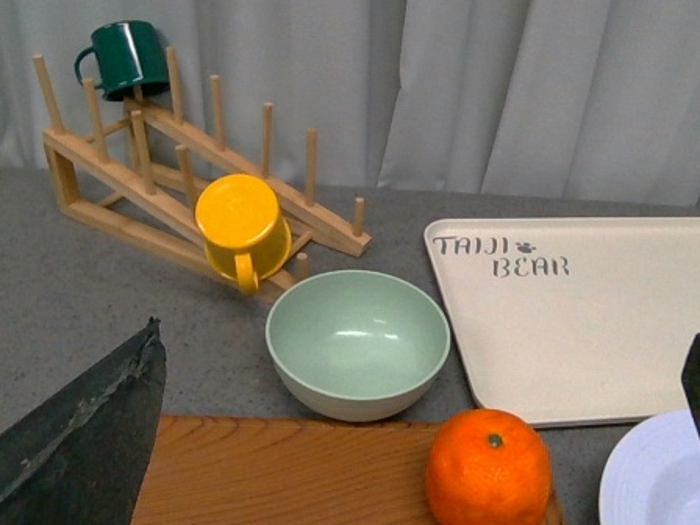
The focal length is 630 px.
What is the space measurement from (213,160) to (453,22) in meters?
0.289

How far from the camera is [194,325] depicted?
53.9 cm

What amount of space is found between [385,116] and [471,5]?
0.153 m

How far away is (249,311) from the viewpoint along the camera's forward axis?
1.833 ft

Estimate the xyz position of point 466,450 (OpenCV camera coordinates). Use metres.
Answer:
(0.066, 0.106, 0.355)

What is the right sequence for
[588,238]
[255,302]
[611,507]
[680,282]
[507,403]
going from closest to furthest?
[611,507]
[507,403]
[255,302]
[680,282]
[588,238]

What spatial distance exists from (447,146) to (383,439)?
0.395 meters

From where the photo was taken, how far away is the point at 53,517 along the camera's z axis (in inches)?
2.82

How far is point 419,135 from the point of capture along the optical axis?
2.319 ft

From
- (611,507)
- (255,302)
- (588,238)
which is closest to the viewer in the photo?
(611,507)

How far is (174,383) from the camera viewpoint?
1.598ft

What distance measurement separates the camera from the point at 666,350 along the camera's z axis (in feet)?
1.774

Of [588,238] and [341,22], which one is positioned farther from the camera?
[588,238]

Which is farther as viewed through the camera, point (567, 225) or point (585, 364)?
point (567, 225)

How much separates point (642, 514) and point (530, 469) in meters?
0.098

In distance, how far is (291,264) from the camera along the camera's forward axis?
24.02 inches

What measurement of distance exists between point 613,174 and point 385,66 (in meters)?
0.303

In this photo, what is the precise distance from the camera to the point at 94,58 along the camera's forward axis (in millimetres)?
669

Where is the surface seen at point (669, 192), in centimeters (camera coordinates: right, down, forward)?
(39.1, -8.5, 75.0)

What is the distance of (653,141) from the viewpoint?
0.707 m

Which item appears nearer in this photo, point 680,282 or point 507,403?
point 507,403

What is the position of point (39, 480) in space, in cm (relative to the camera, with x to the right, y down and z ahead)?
(-3.3, 2.3, 6.8)

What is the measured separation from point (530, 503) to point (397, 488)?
0.312 ft
